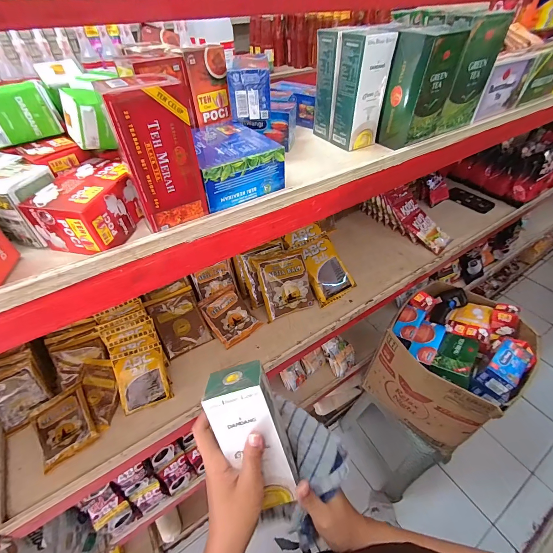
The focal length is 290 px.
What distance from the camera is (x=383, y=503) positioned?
118.0cm

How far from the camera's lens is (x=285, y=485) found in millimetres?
313

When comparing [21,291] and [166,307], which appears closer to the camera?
[21,291]

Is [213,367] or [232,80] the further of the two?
[213,367]

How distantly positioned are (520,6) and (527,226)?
101.6 centimetres

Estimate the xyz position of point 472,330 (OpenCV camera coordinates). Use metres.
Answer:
(0.544, 0.150, 0.807)

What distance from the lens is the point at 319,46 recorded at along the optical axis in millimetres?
455

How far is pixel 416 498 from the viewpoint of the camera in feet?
4.189

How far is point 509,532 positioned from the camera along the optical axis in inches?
44.14

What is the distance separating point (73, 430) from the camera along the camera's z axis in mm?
539

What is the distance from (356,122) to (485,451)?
158.4cm

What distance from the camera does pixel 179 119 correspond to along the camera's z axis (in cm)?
26.3

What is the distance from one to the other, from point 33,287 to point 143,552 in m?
1.305

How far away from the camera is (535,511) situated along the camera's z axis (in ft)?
3.768

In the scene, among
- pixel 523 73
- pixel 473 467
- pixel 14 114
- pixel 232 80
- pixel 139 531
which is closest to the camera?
pixel 14 114

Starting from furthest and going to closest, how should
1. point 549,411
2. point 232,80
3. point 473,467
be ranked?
point 549,411, point 473,467, point 232,80

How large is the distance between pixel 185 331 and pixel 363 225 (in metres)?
0.682

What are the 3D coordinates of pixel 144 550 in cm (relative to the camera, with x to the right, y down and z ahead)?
(-48.4, 100.7, 106.4)

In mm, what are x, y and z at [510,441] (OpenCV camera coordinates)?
(1077, 758, 1334)

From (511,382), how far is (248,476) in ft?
2.093

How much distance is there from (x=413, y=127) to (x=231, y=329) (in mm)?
540

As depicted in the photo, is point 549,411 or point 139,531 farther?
point 549,411

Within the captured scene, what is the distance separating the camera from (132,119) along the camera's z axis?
0.242 metres
